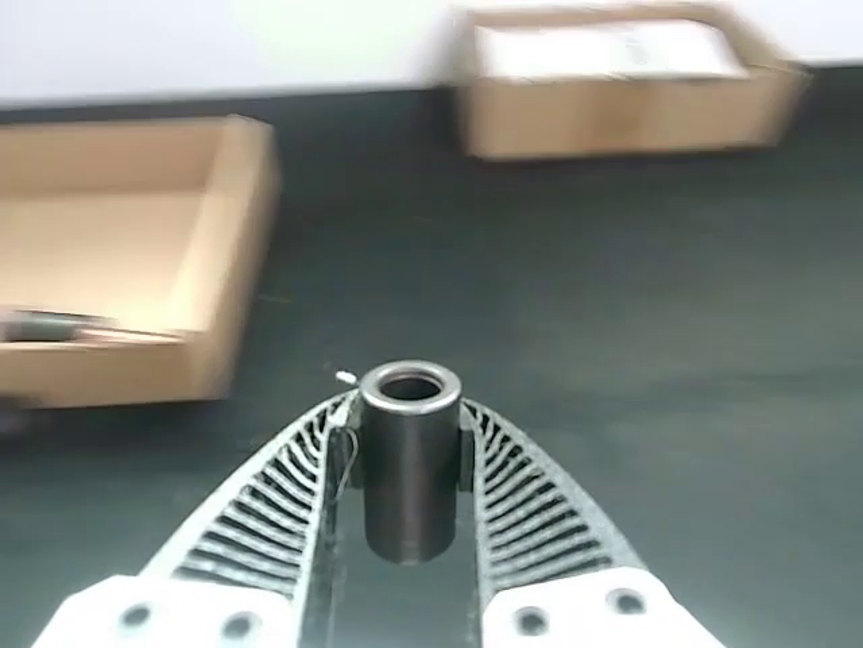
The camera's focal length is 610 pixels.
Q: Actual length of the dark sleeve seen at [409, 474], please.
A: Approximately 4.2 cm
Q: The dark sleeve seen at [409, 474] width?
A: Approximately 2.1 cm
